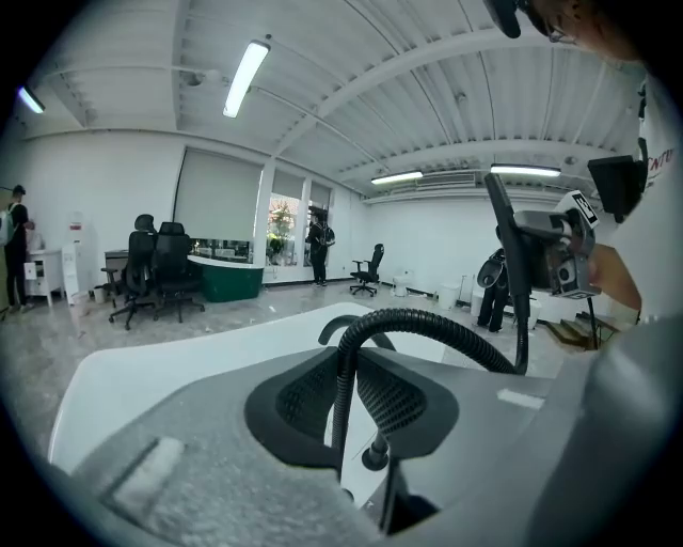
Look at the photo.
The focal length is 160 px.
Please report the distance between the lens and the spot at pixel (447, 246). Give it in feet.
The depth is 11.0 ft.
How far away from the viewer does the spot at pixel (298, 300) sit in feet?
Somewhere near 8.8 ft.
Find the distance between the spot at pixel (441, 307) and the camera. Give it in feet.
The depth is 9.7 ft.
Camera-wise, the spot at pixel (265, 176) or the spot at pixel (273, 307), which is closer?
The spot at pixel (273, 307), by the look of it.
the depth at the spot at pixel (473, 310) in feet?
8.5 ft.
